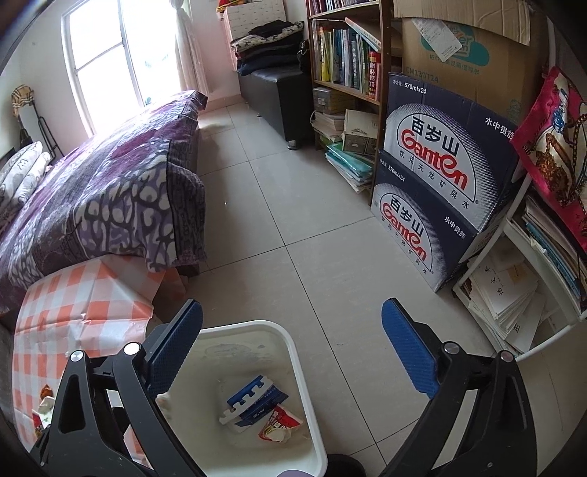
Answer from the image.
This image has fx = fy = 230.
less depth (pixel (238, 419) vs pixel (384, 264)) - pixel (238, 419)
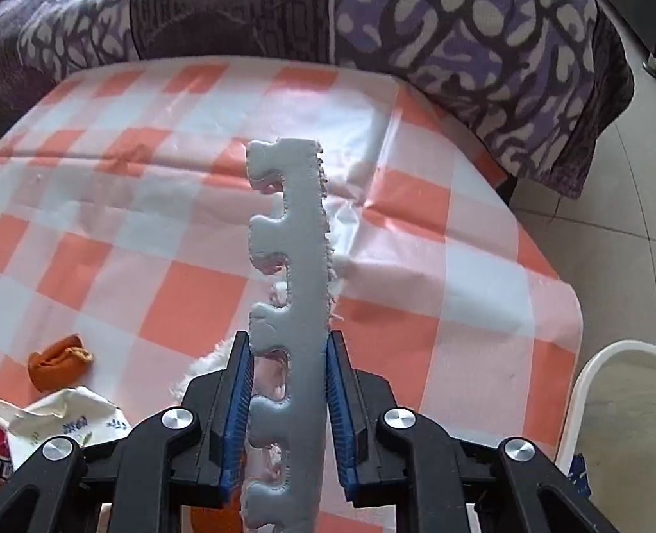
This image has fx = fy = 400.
less depth (pixel (503, 404) vs pixel (100, 230)) - pixel (503, 404)
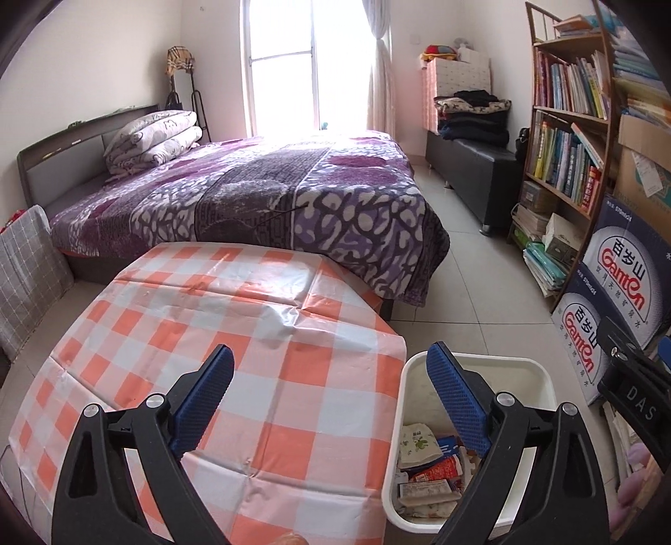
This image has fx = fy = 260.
less depth (pixel (456, 276) vs pixel (217, 130)) - pixel (456, 276)
